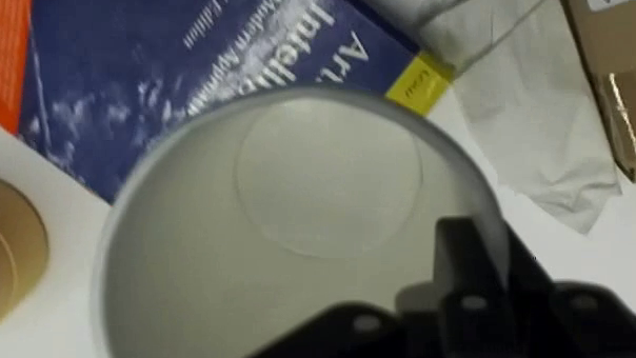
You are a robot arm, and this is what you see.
camera range to the cup near 286,234 (centimetres):
22
the point at 524,111 depth beyond the point at 150,313 (centimetres):
25
shallower of the point at 531,198 and the point at 140,303:
point at 140,303
the point at 147,198 depth (centimetres):
18
